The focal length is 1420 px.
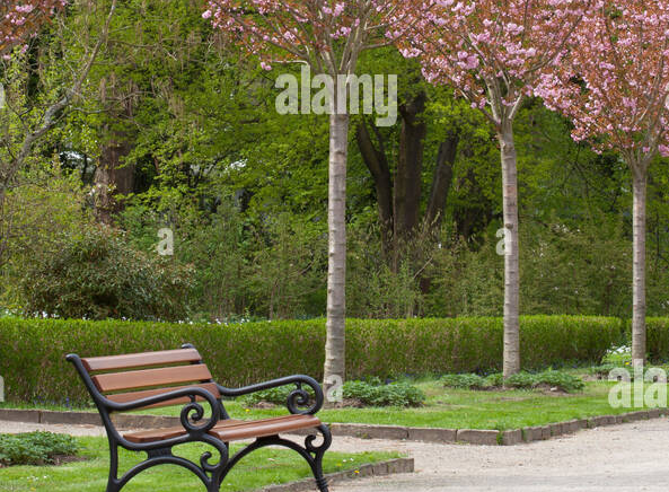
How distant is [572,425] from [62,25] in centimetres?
1386

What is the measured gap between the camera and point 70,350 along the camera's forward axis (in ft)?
52.7

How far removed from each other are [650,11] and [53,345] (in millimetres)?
10207

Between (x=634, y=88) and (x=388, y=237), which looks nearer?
(x=634, y=88)

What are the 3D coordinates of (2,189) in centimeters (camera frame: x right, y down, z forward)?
(-417, -72, 1786)

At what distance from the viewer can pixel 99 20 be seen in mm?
25382

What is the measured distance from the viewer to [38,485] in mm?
9903

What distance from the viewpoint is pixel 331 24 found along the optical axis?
1583 cm

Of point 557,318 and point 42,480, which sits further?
point 557,318

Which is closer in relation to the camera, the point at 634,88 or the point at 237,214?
the point at 634,88

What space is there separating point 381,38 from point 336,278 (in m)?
3.18

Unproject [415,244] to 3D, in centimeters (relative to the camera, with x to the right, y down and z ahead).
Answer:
(158, -4, 2770)

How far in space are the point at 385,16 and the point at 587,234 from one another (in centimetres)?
1564

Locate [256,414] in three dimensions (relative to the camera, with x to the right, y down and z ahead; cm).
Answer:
(-81, 176, 1501)

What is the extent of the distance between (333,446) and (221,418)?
12.8 ft

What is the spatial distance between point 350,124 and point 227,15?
13893mm

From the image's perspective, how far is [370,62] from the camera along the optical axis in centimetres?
2717

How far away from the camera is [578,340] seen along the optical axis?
23027 mm

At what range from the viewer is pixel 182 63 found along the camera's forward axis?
2817 centimetres

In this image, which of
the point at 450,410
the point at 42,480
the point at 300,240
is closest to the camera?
the point at 42,480

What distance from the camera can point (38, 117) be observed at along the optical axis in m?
23.7

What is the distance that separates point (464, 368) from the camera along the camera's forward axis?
68.3 ft

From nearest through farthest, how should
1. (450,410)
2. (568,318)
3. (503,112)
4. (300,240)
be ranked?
1. (450,410)
2. (503,112)
3. (568,318)
4. (300,240)
